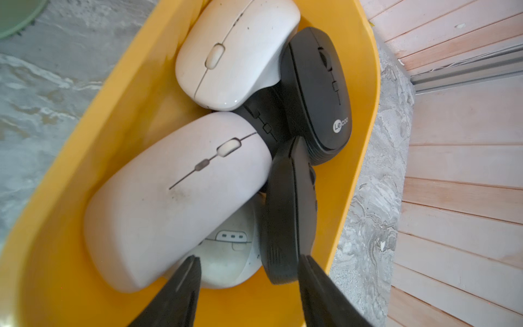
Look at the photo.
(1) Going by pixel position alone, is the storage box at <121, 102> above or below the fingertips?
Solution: The storage box at <121, 102> appears above the fingertips in the photo.
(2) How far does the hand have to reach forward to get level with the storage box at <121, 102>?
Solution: 8 millimetres more.
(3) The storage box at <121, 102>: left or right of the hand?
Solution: From what I can see, left.
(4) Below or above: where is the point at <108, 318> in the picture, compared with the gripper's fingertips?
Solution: The point at <108, 318> appears below the gripper's fingertips in the picture.
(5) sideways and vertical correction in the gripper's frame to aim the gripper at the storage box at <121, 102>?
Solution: It's 49 millimetres to the left and 75 millimetres up.
